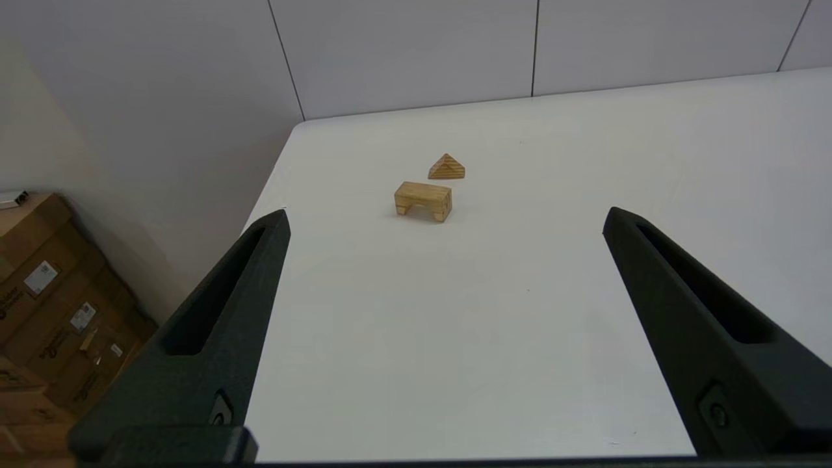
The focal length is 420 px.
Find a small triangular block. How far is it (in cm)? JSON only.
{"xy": [446, 168], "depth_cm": 54.9}
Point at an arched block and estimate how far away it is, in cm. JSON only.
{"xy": [423, 201], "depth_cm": 47.6}
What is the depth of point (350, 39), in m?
0.66
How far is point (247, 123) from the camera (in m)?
0.75
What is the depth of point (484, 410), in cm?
31.8
